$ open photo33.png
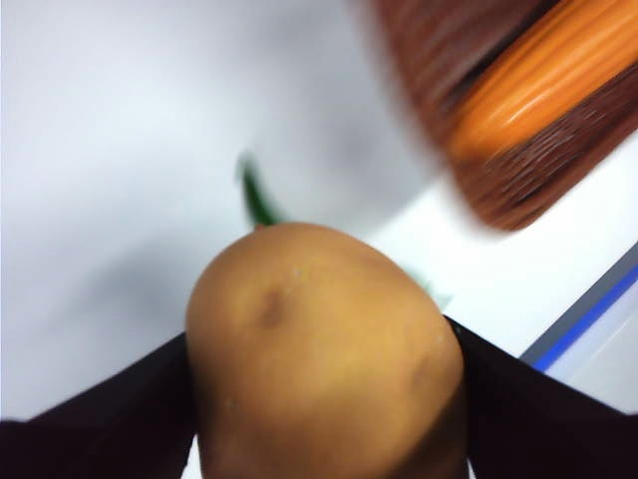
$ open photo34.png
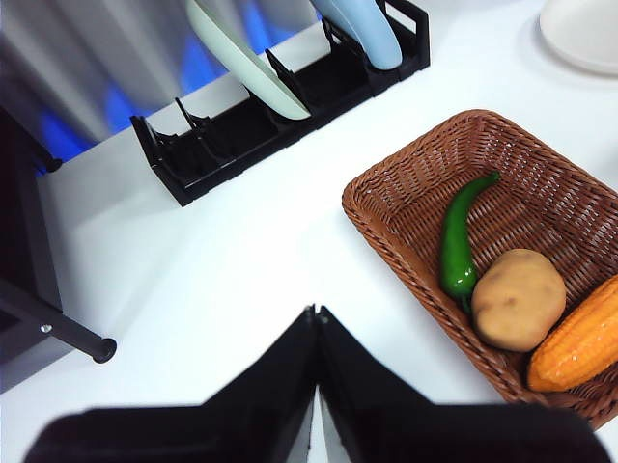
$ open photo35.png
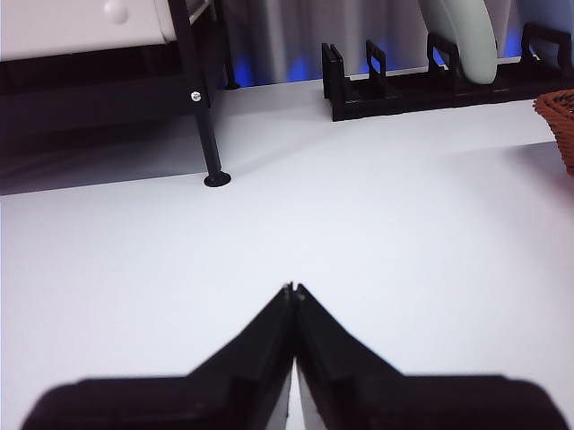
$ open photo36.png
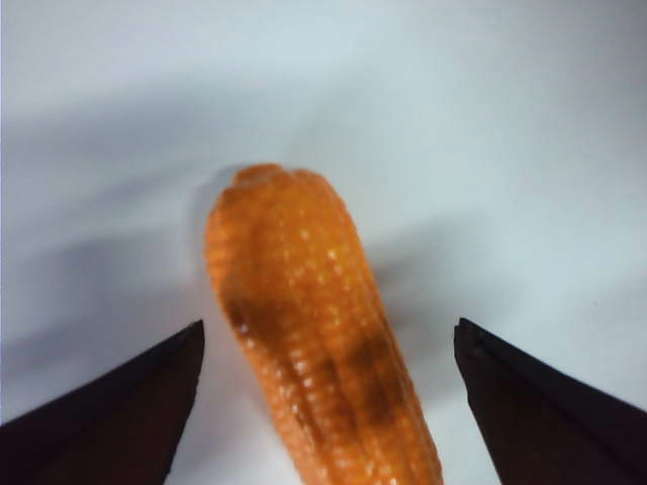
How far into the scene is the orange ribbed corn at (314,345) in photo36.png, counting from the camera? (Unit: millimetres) 126 mm.
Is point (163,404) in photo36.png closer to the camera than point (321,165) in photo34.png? Yep.
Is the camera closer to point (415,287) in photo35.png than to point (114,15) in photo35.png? Yep.
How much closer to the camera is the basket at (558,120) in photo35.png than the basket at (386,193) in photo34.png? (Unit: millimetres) 142 mm.
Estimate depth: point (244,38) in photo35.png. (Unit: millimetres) 726 mm.
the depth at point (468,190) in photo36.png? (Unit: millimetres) 193 mm.
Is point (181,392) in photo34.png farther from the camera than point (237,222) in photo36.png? Yep.
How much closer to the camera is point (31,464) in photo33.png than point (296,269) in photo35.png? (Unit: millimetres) 244 mm.
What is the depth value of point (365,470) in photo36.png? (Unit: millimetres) 124 mm.
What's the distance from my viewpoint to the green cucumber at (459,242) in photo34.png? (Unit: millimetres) 421 mm.
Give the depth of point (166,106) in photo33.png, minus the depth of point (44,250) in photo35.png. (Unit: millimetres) -50 mm.
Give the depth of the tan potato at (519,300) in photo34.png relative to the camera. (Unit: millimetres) 344 mm.
